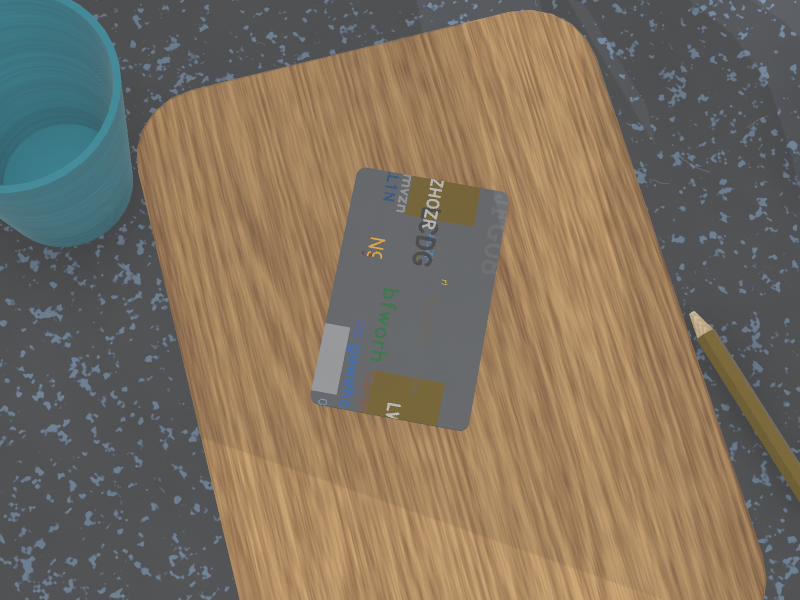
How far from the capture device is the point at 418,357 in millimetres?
503

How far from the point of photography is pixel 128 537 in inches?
24.88

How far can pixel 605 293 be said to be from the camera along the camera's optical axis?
1.675 feet

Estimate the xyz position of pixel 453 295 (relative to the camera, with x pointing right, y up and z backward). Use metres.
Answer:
(0.018, 0.002, -0.509)

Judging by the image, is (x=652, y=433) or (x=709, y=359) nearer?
(x=652, y=433)

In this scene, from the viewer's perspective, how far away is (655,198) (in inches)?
26.57

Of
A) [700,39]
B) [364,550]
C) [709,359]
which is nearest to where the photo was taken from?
[364,550]

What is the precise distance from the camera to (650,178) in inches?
26.68

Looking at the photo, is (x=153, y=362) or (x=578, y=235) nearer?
(x=578, y=235)

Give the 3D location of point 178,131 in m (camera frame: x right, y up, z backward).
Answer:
(-0.078, 0.059, -0.526)

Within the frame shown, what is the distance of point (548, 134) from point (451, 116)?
1.37 inches

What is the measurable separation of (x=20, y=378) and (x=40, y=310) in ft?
0.103

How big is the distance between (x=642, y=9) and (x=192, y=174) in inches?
10.82

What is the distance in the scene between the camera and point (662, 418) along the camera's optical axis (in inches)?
19.63

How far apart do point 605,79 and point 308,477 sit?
0.934ft

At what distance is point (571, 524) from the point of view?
48.9cm

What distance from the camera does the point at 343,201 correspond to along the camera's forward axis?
51.9cm
